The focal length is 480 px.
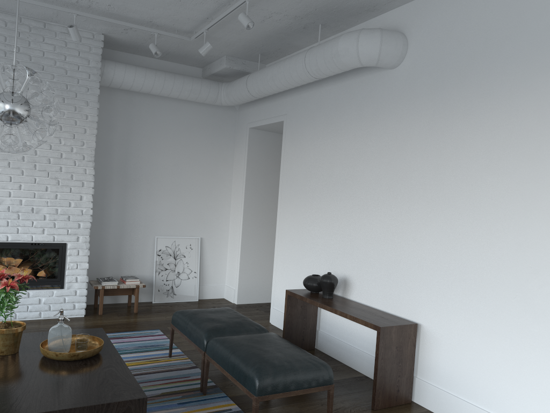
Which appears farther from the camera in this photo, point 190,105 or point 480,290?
point 190,105

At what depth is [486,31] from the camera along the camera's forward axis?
3332 mm

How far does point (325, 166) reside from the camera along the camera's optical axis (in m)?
4.92

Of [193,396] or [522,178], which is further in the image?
[193,396]

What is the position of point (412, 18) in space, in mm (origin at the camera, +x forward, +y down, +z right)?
(3965, -1567, 1142)

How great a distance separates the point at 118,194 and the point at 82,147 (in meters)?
0.94

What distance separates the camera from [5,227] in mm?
5008

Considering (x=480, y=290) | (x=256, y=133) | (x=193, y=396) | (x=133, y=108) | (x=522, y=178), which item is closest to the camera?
(x=522, y=178)

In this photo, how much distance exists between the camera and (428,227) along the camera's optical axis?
370 centimetres

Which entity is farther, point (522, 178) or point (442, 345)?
point (442, 345)

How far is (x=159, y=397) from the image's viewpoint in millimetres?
3452

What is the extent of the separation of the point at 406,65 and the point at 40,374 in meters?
3.49

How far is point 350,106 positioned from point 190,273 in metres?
3.33

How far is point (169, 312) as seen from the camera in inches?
233

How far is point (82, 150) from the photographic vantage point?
5.34 metres

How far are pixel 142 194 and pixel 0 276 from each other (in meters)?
3.38

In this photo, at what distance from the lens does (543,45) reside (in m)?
2.97

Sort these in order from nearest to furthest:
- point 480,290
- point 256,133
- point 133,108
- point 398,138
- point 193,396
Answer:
1. point 480,290
2. point 193,396
3. point 398,138
4. point 133,108
5. point 256,133

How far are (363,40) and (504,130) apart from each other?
55.5 inches

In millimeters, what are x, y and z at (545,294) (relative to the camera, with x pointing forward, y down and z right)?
(2879, 534, 1635)

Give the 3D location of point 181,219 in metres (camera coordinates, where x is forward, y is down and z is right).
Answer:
(6.56, 0.17, -1.28)

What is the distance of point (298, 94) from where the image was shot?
545 centimetres

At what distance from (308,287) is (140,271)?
2.74 m
